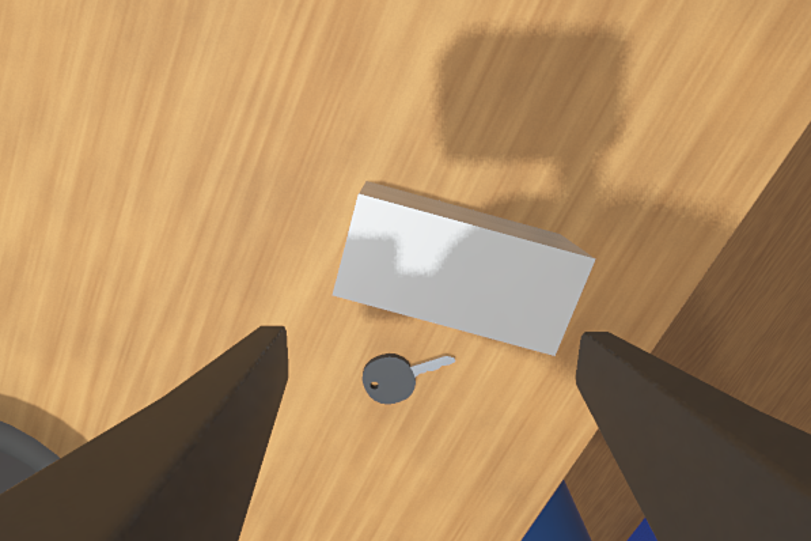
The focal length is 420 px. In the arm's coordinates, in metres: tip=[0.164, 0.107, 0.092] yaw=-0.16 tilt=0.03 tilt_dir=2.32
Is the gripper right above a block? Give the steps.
Block: pixel (461, 268)
Spot straight below the gripper: (422, 284)
Gap right in the image ≈ 0.014 m
Gap up in the image ≈ 0.006 m
Image right, in the arm's axes = (cos(yaw), sin(yaw)) = (cos(-0.16), sin(-0.16)) = (0.987, -0.159)
Image up, in the arm's axes = (-sin(yaw), cos(yaw)) = (0.159, 0.987)
Move = gap right × image right + gap up × image up = 0.014 × (0.987, -0.159) + 0.006 × (0.159, 0.987) = (0.015, 0.004) m
New position = tip + move = (0.164, 0.107) + (0.015, 0.004) = (0.179, 0.111) m
Distance to move = √(0.015² + 0.004²) = 0.016 m
Lined up (within 0.02 m)? 0.016 < 0.02, so yes
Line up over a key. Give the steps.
Key: pixel (397, 375)
Spot straight below the gripper: (422, 284)
Gap right in the image ≈ -0.007 m
Gap up in the image ≈ -0.056 m
Image right, in the arm's axes = (cos(yaw), sin(yaw)) = (cos(-0.16), sin(-0.16)) = (0.987, -0.159)
Image up, in the arm's axes = (-sin(yaw), cos(yaw)) = (0.159, 0.987)
Move = gap right × image right + gap up × image up = -0.007 × (0.987, -0.159) + (-0.056) × (0.159, 0.987) = (-0.016, -0.054) m
New position = tip + move = (0.164, 0.107) + (-0.016, -0.054) = (0.148, 0.053) m
Distance to move = √((-0.016)² + (-0.054)²) = 0.056 m
Lined up already (within 0.02 m)? 0.056 ≥ 0.02, so no
